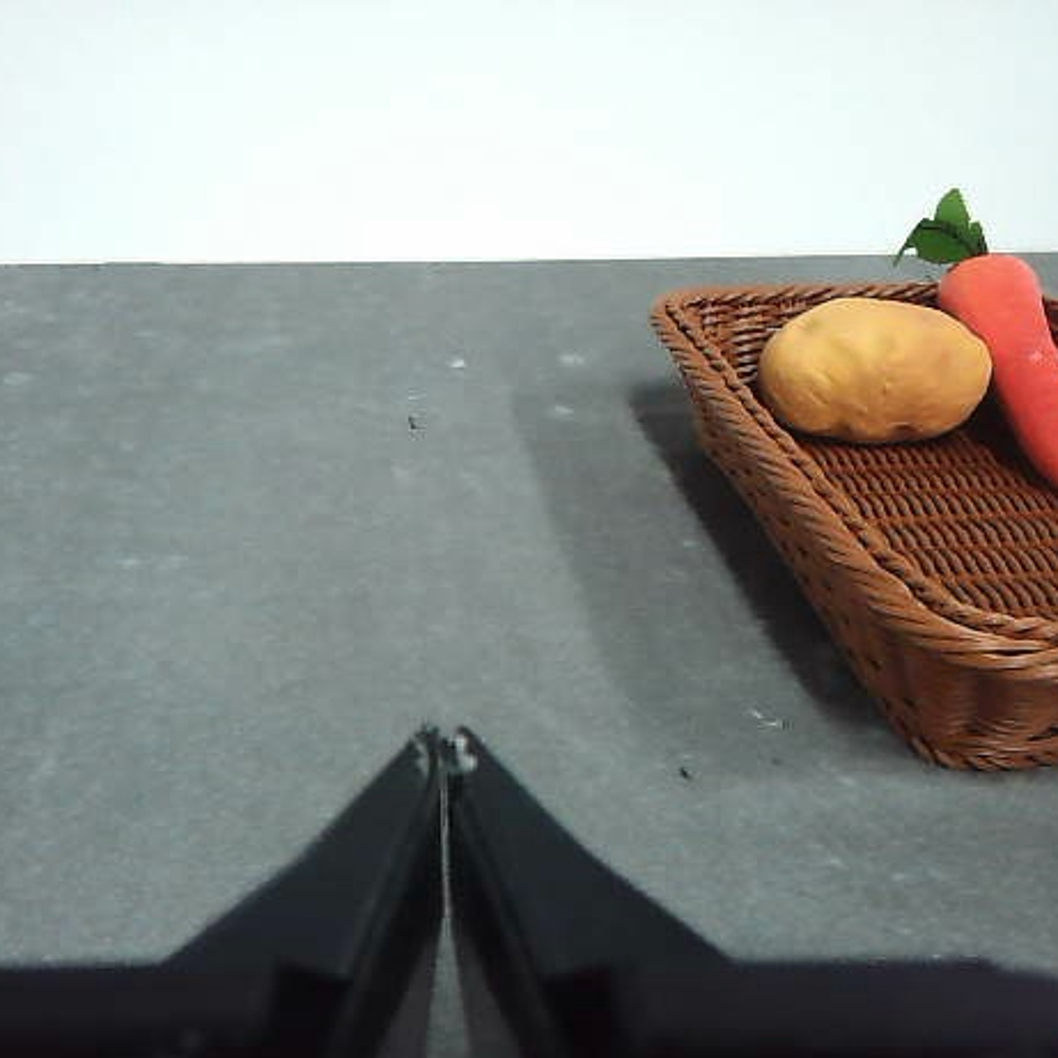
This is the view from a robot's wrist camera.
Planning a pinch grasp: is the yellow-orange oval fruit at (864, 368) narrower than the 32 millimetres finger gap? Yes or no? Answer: No
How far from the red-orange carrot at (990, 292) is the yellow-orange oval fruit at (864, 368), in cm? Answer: Close to 7.8 centimetres.
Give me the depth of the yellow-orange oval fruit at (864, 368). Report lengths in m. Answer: Close to 0.434 metres.
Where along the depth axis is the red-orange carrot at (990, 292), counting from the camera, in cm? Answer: 45.9 centimetres or so.
